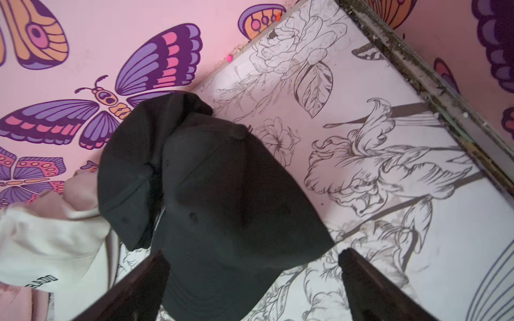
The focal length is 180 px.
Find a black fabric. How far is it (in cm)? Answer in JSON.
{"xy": [241, 228], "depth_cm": 12.8}
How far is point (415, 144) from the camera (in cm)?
16.0
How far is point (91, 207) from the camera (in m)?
0.267
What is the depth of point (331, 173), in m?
0.186
